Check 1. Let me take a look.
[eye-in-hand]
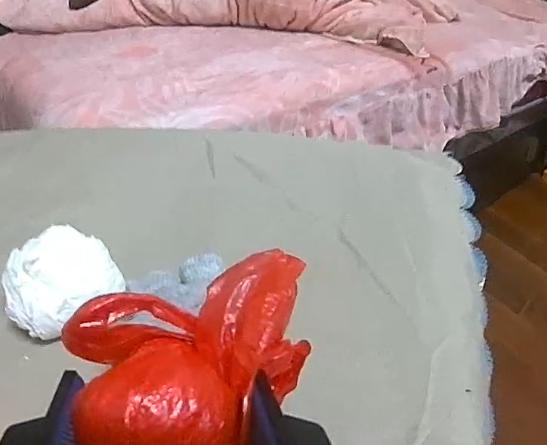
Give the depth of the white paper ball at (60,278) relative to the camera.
approximately 19.6 cm
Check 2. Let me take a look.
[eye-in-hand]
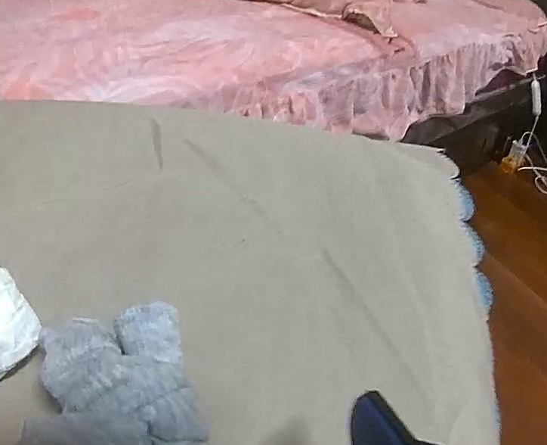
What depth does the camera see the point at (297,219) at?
approximately 23.1 cm
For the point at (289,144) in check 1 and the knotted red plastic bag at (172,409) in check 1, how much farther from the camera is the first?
approximately 27.3 cm
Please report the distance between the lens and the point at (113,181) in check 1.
approximately 32.9 cm
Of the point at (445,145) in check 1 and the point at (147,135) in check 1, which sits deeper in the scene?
the point at (445,145) in check 1
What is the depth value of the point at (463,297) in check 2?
approximately 20.9 cm
